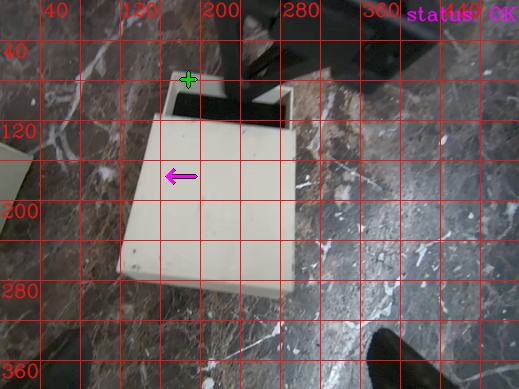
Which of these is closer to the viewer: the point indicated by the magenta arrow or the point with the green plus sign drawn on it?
Going with the point indicated by the magenta arrow.
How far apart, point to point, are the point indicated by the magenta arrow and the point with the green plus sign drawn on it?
About 2.7 inches, straight-line.
